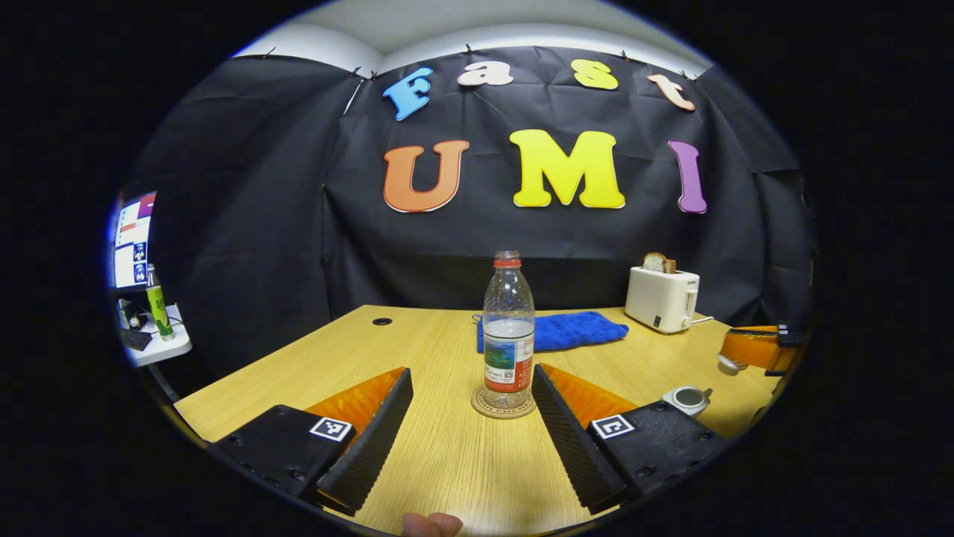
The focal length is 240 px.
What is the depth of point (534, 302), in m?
0.66
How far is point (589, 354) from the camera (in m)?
0.37
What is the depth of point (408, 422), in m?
0.21
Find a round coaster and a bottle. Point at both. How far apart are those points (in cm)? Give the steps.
Round coaster: pixel (504, 415), depth ≈ 22.3 cm
Bottle: pixel (508, 312), depth ≈ 21.9 cm
Offset in the image plane ≈ 14.3 cm
Depth offset = 22.3 - 21.9 = 0.4 cm
Total distance = √(offset in the image plane² + depth offset²) = √(14.3² + 0.4²) = 14.3 cm
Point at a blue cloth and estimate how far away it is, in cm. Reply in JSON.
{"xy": [568, 330], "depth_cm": 44.2}
